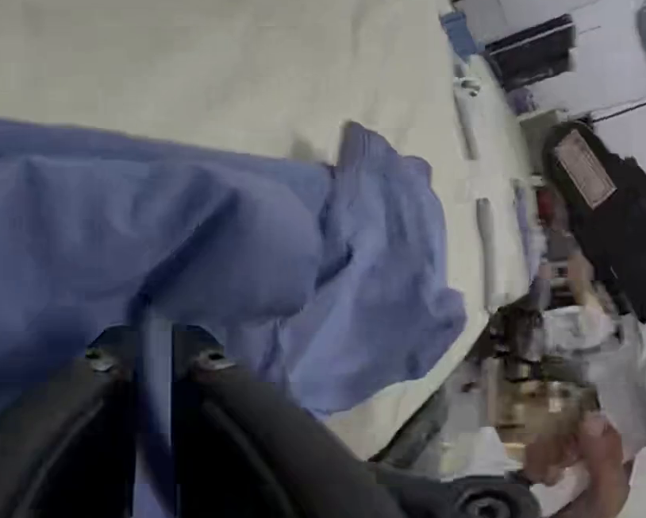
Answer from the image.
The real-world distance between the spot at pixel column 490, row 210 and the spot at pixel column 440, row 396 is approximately 336 millimeters.
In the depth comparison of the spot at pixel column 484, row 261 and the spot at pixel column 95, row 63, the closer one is the spot at pixel column 95, row 63.
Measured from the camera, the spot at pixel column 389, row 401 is 338 millimeters away.
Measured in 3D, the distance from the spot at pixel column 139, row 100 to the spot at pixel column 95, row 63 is 21 millimeters.
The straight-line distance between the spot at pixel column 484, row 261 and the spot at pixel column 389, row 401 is 409 millimeters.
